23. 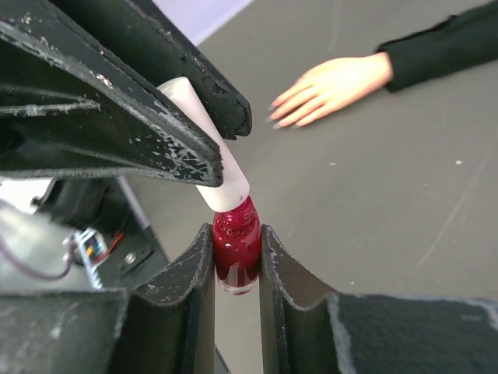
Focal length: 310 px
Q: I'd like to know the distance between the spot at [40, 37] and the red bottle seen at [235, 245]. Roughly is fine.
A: approx. 8 centimetres
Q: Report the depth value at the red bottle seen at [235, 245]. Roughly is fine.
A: approx. 11 centimetres
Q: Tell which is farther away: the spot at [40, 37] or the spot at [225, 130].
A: the spot at [225, 130]
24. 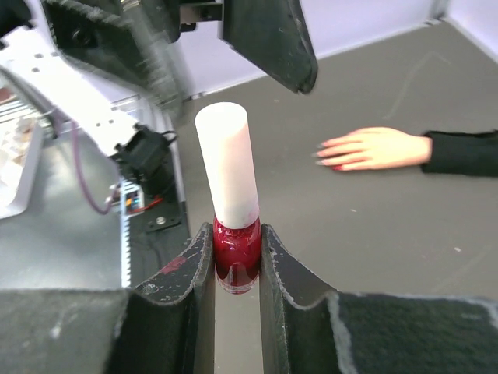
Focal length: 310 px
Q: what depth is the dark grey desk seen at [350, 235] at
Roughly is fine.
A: approx. 50 centimetres
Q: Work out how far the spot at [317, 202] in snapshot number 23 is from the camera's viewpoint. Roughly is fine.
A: approx. 43 centimetres
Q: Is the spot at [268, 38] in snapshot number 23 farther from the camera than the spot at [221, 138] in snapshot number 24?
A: yes
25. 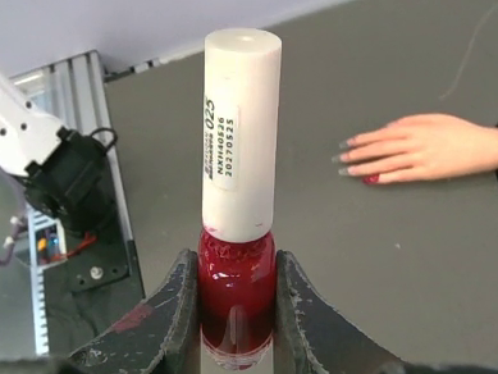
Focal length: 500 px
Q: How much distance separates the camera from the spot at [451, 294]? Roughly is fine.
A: approx. 52 centimetres
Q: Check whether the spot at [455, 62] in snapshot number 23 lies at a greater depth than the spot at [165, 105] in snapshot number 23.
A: yes
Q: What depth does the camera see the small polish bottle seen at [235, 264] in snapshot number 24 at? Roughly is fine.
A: approx. 12 centimetres
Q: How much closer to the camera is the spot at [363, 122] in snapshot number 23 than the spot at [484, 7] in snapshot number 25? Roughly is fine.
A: 27 centimetres
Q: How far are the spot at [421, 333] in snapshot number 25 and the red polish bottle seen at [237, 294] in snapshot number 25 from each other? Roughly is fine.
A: approx. 44 centimetres
